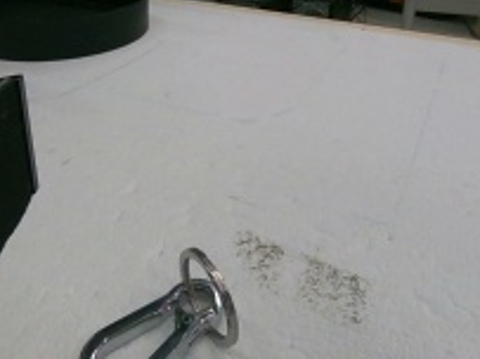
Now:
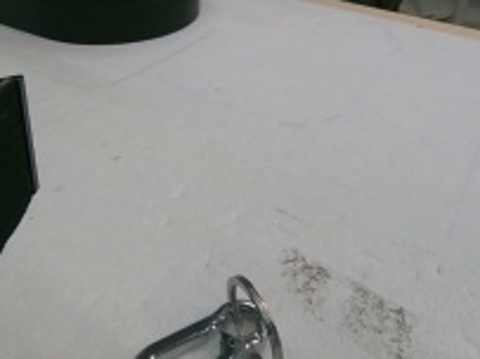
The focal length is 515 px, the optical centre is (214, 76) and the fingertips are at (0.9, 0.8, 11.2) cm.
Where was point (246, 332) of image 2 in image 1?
[201, 309]
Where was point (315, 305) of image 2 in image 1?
[270, 281]
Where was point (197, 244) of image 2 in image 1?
[150, 234]
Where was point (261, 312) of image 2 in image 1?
[215, 282]
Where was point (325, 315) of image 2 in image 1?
[280, 288]
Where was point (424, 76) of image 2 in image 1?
[369, 72]
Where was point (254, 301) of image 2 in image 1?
[207, 270]
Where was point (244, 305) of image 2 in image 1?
[198, 283]
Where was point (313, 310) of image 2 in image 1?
[268, 285]
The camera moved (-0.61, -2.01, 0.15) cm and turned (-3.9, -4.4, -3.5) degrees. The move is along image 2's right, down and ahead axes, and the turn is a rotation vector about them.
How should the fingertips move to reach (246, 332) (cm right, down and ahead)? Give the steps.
In image 1: (201, 309)
Lens distortion: small
Without the rotation = (201, 309) rotated by (3.9, 4.4, 3.5) degrees = (228, 268)
Shift in y = 268 - 332 = -64 px
Pixels from centre = 268 - 76 = 192 px
Depth = (focal length · move down - pixels from centre · move ahead) / shift = (515 · (-2.01) - 192 · 0.15) / (-64) = (-1035.15 - 28.8) / (-64) = -1063.95 / (-64) = 16.6 cm
Right of the camera = (x - centre x) · depth / focal length = (246 - 214) · 16.6 / 515 = 1.0 cm
Down from the camera = (y - centre y) · depth / focal length = (332 - 76) · 16.6 / 515 = 8.3 cm
Offset = (right, down, depth) - fingertips = (1.0, 8.3, 16.6) - (0.9, 0.8, 11.2) = (0.1, 7.5, 5.4) cm
Is that point where the fingertips would close? no
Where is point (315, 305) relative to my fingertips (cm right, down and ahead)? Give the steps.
In image 1: (270, 281)
Lens distortion: small
Without the rotation = (270, 281) rotated by (3.9, 4.4, 3.5) degrees = (297, 247)
Shift in y = 247 - 305 = -58 px
Pixels from centre = 247 - 76 = 171 px
Depth = (focal length · move down - pixels from centre · move ahead) / shift = (515 · (-2.01) - 171 · 0.15) / (-58) = (-1035.15 - 25.65) / (-58) = -1060.8 / (-58) = 18.3 cm
Right of the camera = (x - centre x) · depth / focal length = (315 - 214) · 18.3 / 515 = 3.6 cm
Down from the camera = (y - centre y) · depth / focal length = (305 - 76) · 18.3 / 515 = 8.1 cm
Offset = (right, down, depth) - fingertips = (3.6, 8.1, 18.3) - (0.9, 0.8, 11.2) = (2.7, 7.3, 7.1) cm
Is that point where the fingertips would close? no
